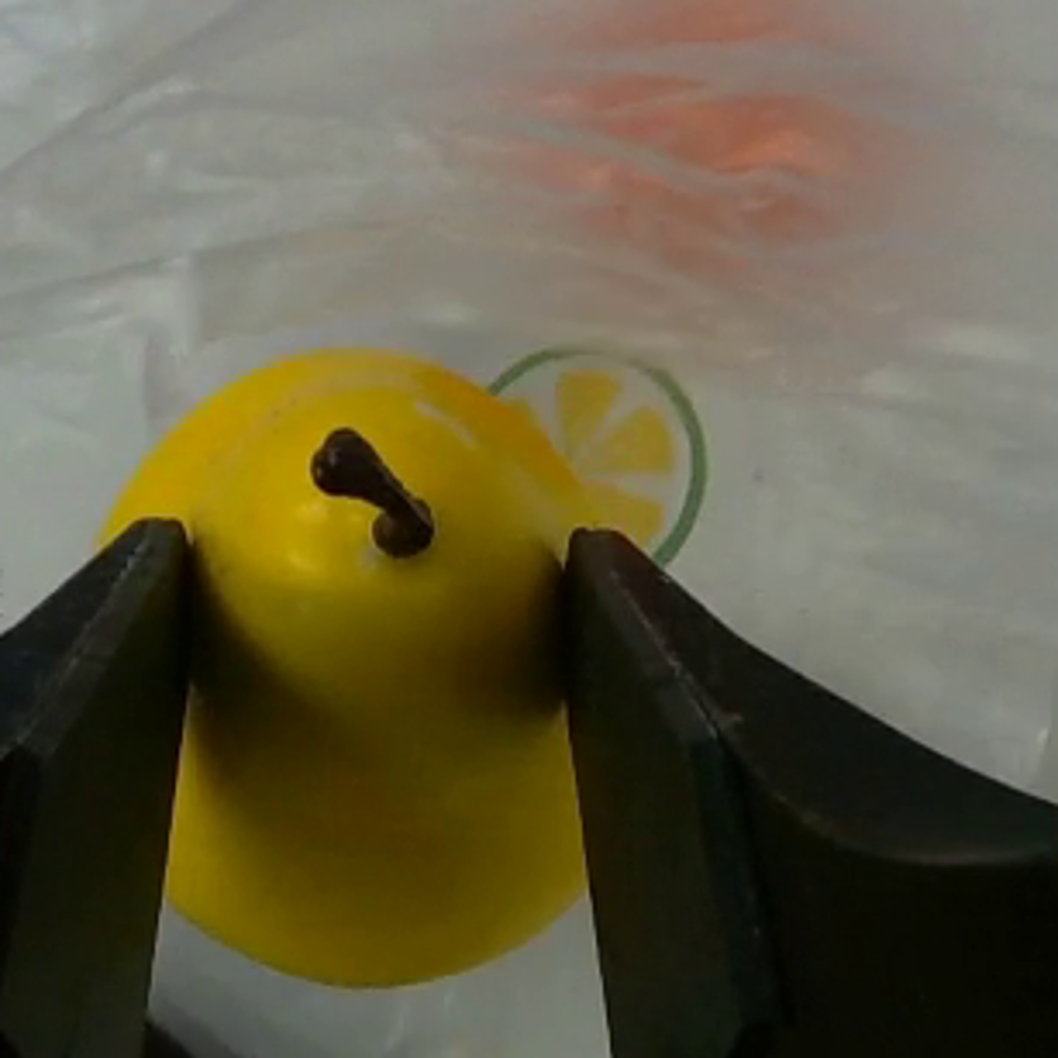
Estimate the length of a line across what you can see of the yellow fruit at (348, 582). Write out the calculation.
True span ≈ 6.5 cm
Endpoints: (348, 353), (348, 980)
Apparent span = 980 - 353 = 627 px
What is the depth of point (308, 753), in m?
0.130
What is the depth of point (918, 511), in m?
0.278
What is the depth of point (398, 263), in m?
0.364
